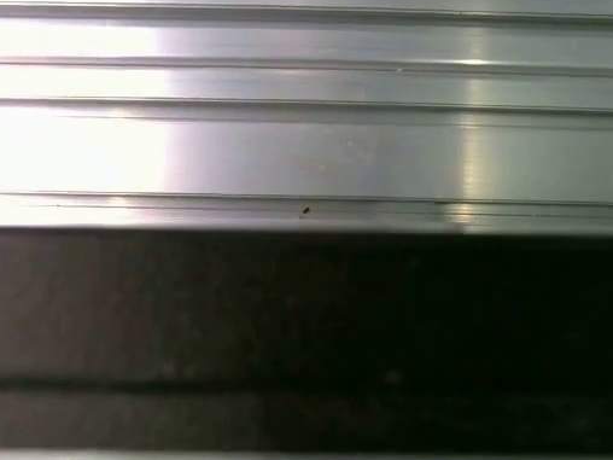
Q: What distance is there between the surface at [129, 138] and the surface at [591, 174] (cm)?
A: 18.8
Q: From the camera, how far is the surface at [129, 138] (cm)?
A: 19.7
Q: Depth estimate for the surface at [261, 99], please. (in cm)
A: 19.7
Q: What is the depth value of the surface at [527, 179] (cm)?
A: 19.1
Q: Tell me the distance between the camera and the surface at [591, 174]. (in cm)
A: 19.1
